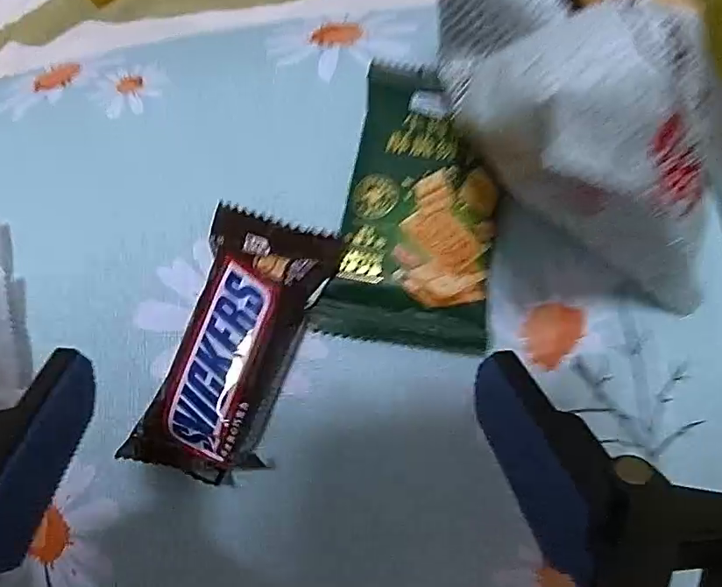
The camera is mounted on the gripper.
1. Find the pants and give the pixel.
no pants in this image
2. Locate the green cracker packet with one point.
(413,229)
3. What is the Euclidean distance between the grey-white bag at (570,107) and the spot at pixel (435,491)?
roughly 109 mm
